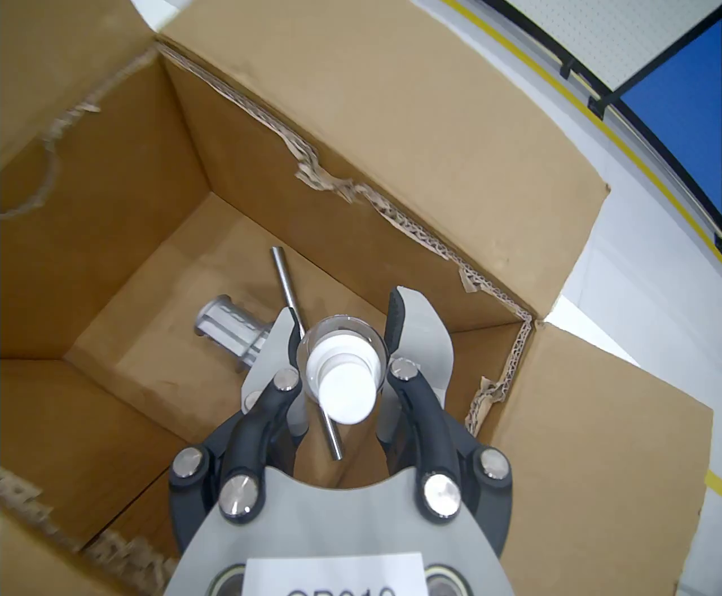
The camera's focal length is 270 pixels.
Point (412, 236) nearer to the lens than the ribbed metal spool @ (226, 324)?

yes

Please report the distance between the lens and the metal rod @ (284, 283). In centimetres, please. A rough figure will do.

Somewhere near 30 cm.

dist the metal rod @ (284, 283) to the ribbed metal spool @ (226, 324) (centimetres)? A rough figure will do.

Approximately 8 cm.

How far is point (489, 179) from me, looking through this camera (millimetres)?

It's 183 mm away.

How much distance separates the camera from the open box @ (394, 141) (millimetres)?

It's 173 mm away.

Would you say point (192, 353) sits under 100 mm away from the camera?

no

